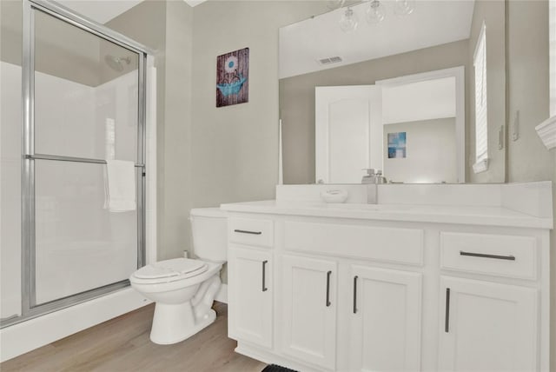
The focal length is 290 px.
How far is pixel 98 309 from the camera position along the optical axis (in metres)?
2.03

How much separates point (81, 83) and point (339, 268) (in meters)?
2.42

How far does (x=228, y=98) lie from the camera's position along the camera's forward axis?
237cm

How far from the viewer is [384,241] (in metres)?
1.19

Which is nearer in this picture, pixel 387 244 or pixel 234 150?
pixel 387 244

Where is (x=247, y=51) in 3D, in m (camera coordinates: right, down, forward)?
(-0.24, -1.05, 2.28)

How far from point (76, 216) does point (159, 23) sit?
5.58ft

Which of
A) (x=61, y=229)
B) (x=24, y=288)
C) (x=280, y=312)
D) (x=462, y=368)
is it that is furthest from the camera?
(x=61, y=229)

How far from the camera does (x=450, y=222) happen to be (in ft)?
3.49

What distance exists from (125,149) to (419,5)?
7.53ft

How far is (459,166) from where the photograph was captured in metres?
1.55

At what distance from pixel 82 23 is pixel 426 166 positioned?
2.43m

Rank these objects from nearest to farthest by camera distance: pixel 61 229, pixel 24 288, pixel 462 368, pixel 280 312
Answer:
pixel 462 368, pixel 280 312, pixel 24 288, pixel 61 229

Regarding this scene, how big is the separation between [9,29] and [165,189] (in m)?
1.48

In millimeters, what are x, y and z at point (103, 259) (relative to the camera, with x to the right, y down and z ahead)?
(-1363, 575, 2283)

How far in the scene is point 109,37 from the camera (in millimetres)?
2176

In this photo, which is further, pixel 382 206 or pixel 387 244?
pixel 382 206

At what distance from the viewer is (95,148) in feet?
7.47

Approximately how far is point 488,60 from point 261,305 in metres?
1.68

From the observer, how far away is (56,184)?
209 centimetres

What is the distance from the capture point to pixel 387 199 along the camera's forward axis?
5.64 ft

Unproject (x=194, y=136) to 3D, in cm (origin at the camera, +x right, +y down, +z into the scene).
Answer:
(-74, -44, 259)

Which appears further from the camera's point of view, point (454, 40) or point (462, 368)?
point (454, 40)
